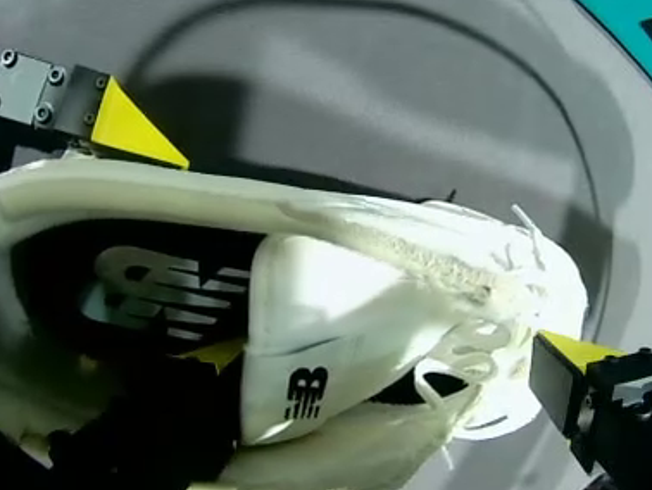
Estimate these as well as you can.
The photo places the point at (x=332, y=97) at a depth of 16 centimetres.
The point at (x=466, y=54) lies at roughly 19 centimetres from the camera.
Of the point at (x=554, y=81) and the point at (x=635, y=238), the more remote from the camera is the point at (x=635, y=238).
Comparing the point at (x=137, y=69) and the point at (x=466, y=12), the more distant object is the point at (x=466, y=12).
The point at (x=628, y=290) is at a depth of 31 centimetres.
